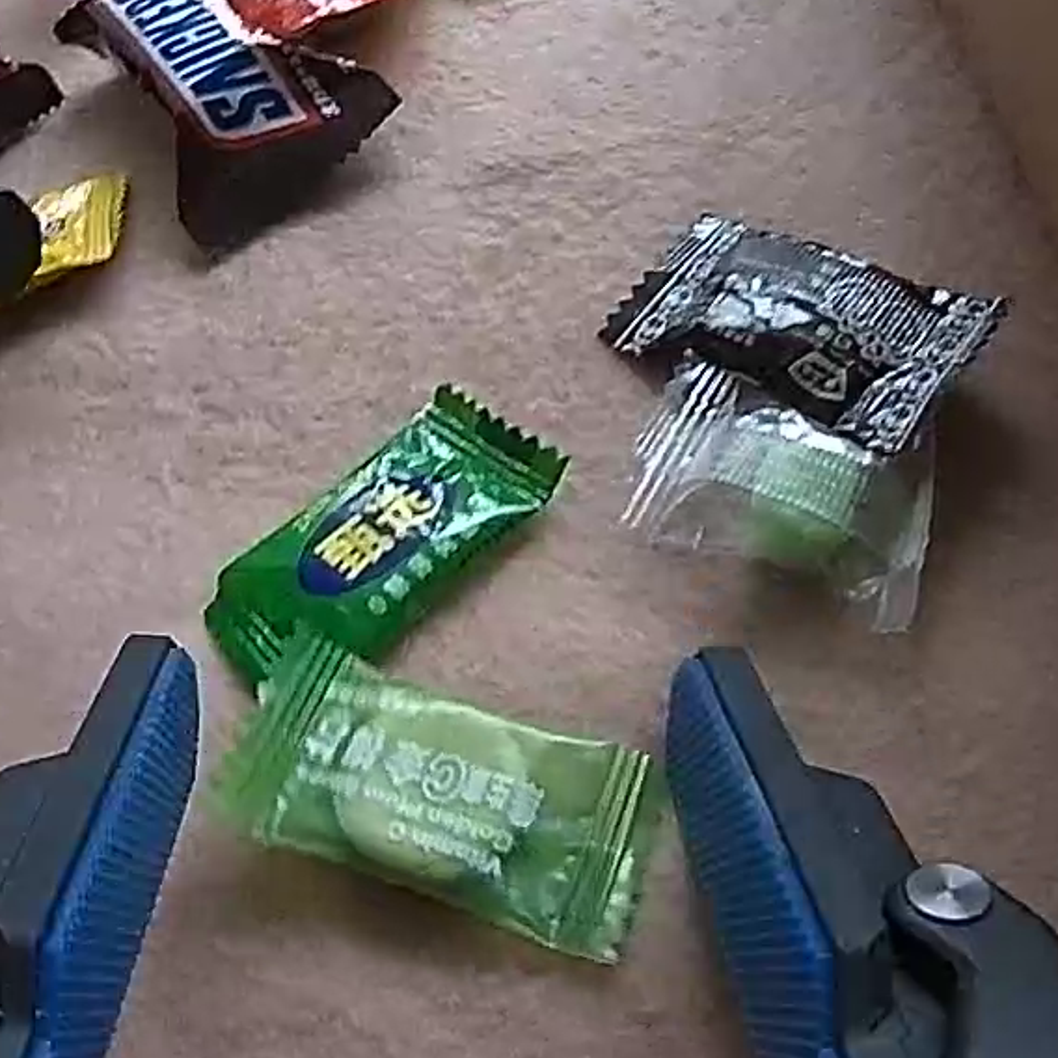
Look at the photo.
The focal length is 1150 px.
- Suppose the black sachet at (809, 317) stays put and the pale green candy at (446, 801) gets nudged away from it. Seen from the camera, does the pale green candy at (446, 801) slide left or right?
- left
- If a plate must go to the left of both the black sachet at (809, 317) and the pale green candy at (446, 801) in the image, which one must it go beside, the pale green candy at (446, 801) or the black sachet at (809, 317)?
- the pale green candy
